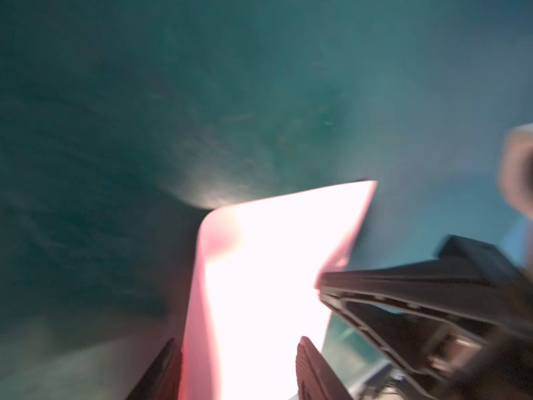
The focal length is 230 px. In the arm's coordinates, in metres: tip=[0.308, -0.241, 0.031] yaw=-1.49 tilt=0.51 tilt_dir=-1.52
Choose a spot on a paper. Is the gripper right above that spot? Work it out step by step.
Paper: pixel (263, 274)
Spot straight below the gripper: (214, 306)
Offset right in the image ~ 0.028 m
Offset up in the image ~ 0.007 m
Image right, in the arm's axes = (cos(yaw), sin(yaw)) = (cos(-1.49), sin(-1.49)) = (0.081, -0.997)
Image up, in the arm's axes = (-sin(yaw), cos(yaw)) = (0.997, 0.081)
Move = offset right * image right + offset up * image up = 0.028 * (0.081, -0.997) + 0.007 * (0.997, 0.081) = (0.009, -0.027) m
New position = tip + move = (0.308, -0.241) + (0.009, -0.027) = (0.317, -0.268) m
Length of the move = sqrt(0.009**2 + (-0.027)**2) = 0.028 m
Lined up (within 0.02 m)? 0.028 >= 0.02, so no
